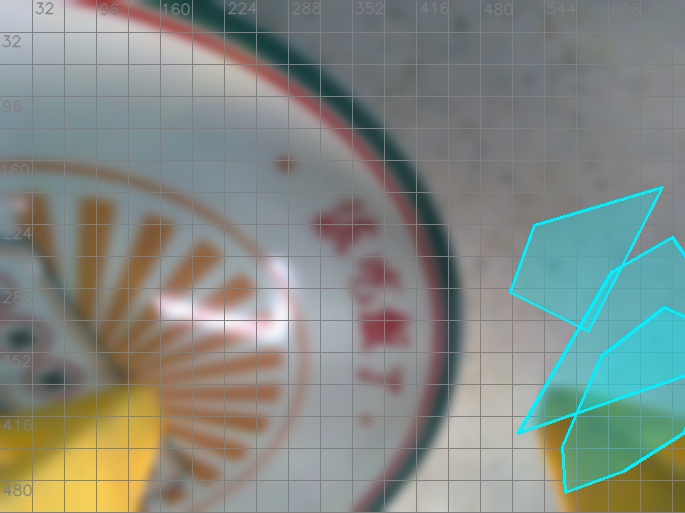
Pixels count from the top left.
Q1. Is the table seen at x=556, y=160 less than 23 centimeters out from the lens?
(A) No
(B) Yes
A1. B

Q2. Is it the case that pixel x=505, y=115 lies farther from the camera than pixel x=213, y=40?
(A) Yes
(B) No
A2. A

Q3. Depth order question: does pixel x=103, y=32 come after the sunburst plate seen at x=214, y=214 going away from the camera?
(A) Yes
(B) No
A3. B

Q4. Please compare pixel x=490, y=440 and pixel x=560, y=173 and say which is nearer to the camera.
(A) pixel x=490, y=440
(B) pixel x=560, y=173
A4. B

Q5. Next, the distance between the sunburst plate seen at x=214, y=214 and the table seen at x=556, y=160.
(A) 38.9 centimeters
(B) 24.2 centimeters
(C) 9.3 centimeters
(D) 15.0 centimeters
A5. C

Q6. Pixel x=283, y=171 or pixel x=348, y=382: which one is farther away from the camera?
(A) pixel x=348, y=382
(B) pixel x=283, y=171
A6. A

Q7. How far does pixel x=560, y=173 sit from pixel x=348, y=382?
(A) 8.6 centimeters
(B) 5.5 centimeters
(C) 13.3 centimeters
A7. A

